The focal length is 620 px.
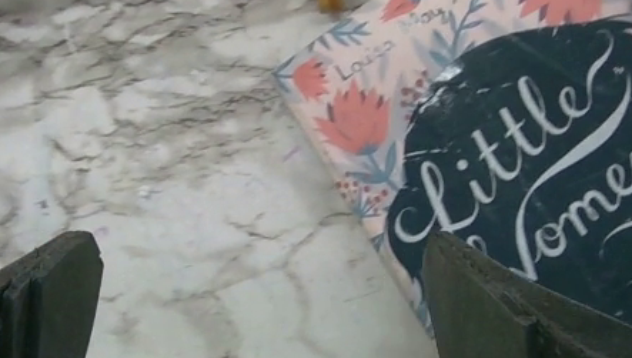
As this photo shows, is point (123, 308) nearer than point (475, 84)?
No

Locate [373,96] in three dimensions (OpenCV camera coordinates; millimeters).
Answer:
(23, -33, 250)

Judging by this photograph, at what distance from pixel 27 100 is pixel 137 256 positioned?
0.11m

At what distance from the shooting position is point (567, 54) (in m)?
0.23

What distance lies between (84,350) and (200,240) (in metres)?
0.19

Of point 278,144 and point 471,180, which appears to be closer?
point 471,180

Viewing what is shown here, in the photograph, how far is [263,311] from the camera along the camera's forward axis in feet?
1.05

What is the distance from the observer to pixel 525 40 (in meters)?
0.23

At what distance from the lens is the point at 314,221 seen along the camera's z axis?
1.037 feet

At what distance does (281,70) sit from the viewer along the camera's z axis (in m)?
0.26

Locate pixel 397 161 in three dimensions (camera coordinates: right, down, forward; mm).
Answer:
(32, -7, 249)

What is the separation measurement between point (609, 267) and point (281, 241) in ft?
0.50

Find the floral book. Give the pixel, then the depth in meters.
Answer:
(557, 150), 0.231 meters

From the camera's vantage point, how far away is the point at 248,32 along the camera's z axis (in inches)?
12.76

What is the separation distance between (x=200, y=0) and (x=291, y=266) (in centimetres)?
14.9

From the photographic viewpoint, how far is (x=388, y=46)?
0.812ft

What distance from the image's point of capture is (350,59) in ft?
0.83
